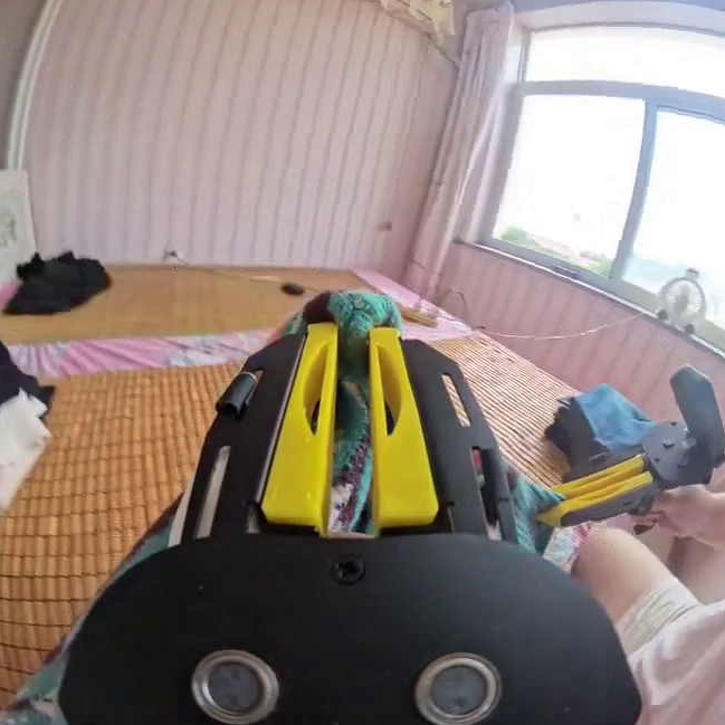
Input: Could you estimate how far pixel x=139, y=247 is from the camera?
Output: 52.4 in
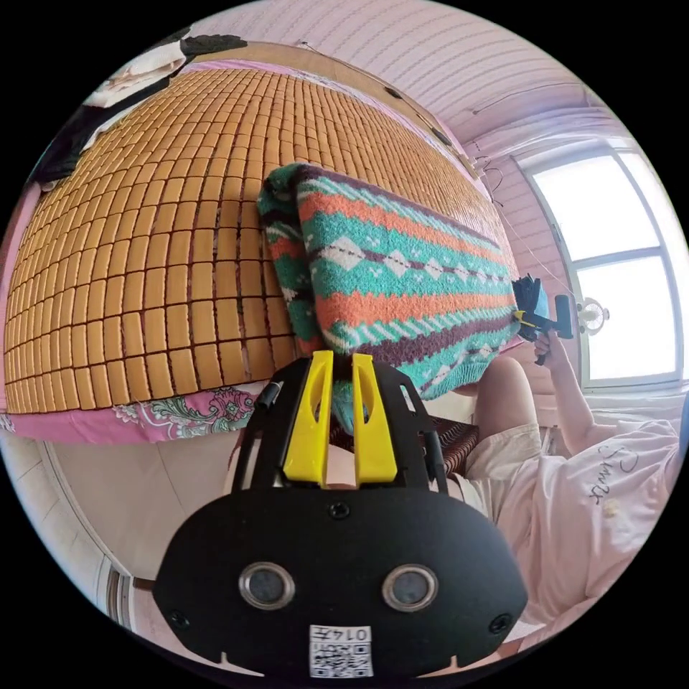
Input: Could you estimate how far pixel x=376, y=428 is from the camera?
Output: 3.0 in
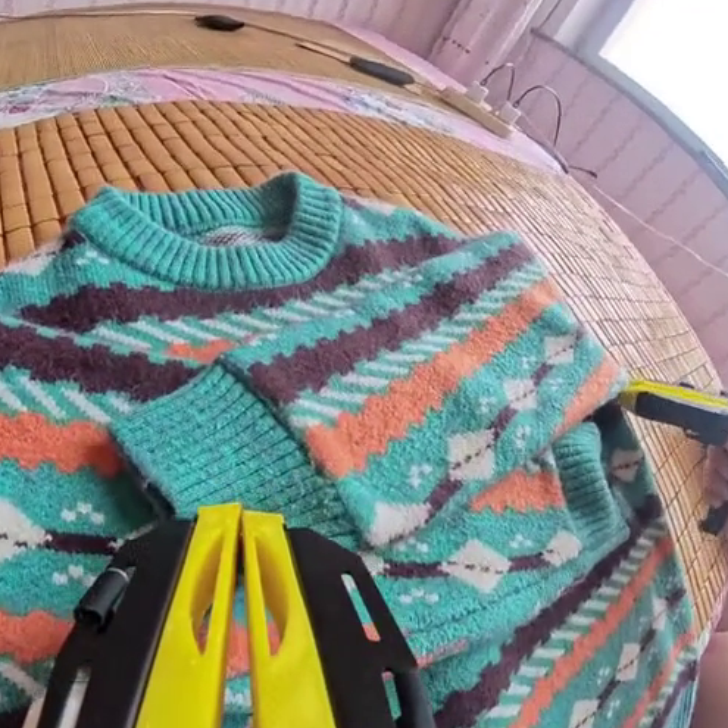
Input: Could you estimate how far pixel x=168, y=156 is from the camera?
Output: 15.2 in
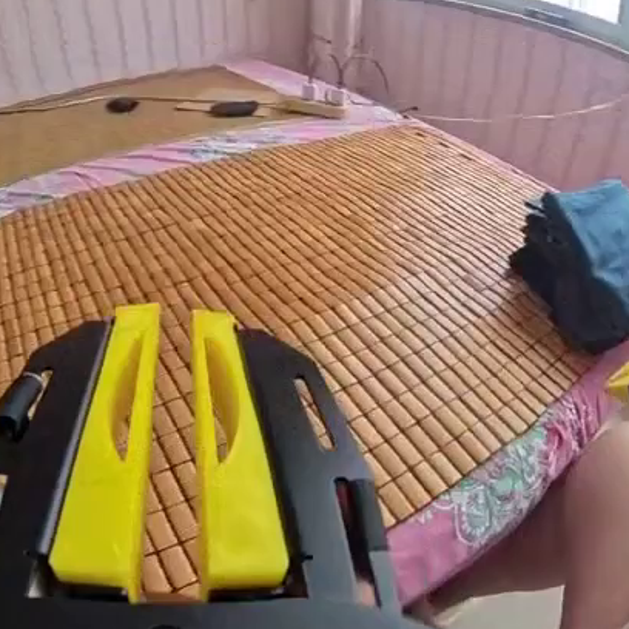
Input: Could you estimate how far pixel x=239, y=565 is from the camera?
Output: 2.4 in
